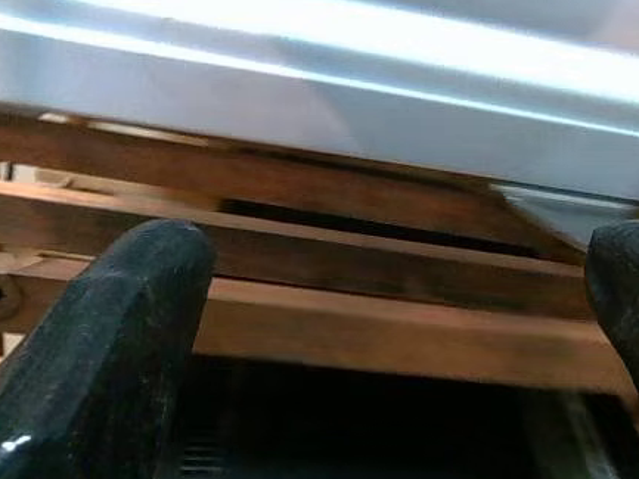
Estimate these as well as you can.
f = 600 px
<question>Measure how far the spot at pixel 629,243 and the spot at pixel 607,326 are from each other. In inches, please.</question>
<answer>0.6 in</answer>
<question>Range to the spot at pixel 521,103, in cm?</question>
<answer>16.3 cm</answer>
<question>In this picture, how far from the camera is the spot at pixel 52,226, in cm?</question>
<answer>19.9 cm</answer>
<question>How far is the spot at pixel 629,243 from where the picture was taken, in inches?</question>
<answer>3.4 in</answer>
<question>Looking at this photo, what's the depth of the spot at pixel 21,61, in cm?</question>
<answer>15.1 cm</answer>
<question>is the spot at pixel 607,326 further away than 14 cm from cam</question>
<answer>No</answer>
